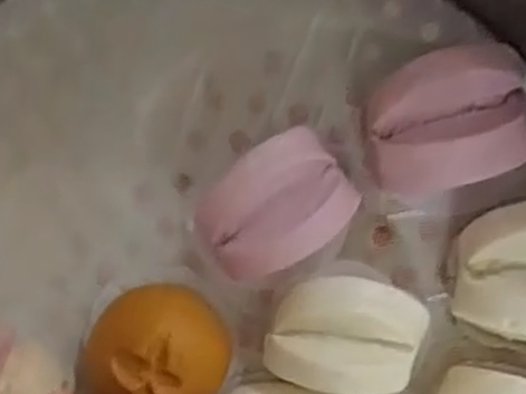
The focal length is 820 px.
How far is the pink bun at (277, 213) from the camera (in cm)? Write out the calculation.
Endpoints: (207, 246), (334, 157)
Physical size ~ 9.0 cm
Size in pixels = sqrt((334 - 207)**2 + (246 - 157)**2) = 155 px
Distance = focal length * physical size / size in pixels = 820 * 9.0 / 155 = 47.6 cm
